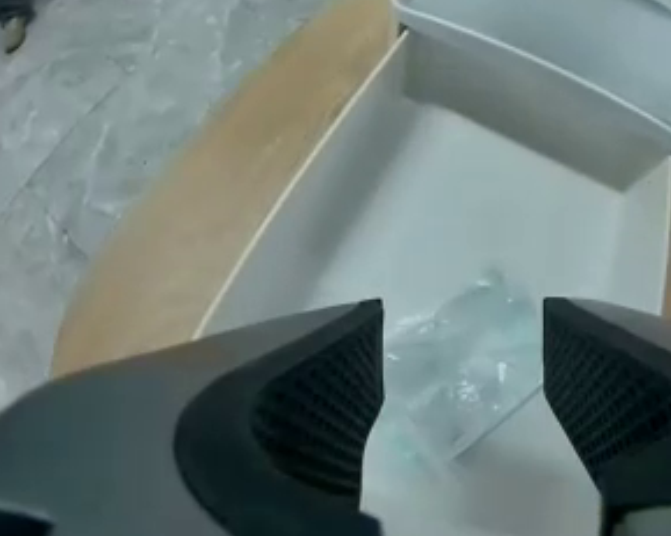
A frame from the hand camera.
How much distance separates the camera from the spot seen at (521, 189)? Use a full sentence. The estimated depth of the spot seen at (521, 189) from the camera is 0.195 meters.
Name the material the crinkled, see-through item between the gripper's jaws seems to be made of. Clear, thin plastic
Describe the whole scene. Two dark gripper jaws reach over a white open container with a crumpled, transparent plastic item inside. The container rests on a light brown surface with a curved edge, and part of another white container shows at the top right. A grey, marbled-looking floor is visible on the left.
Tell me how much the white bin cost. The photo doesn't show what the bin cost, so I can't tell.
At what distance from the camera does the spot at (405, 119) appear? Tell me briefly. The spot at (405, 119) is at a depth of 0.212 meters.
